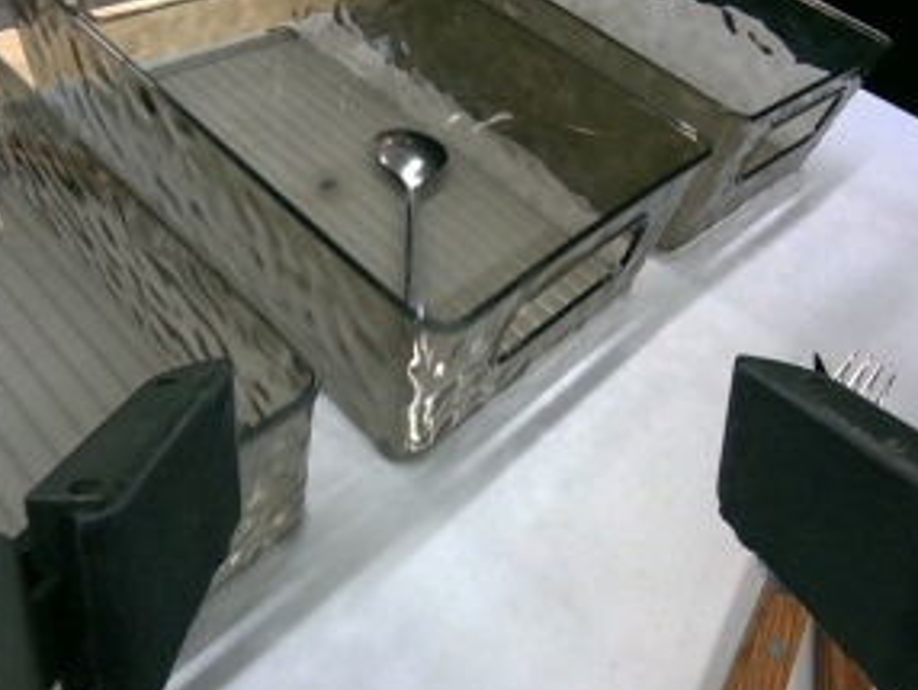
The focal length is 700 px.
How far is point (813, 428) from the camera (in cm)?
8.0
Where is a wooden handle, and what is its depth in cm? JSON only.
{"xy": [765, 659], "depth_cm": 20.7}
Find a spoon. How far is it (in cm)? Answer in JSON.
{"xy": [409, 152], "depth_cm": 34.0}
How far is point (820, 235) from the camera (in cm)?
36.5
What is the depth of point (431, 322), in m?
0.18
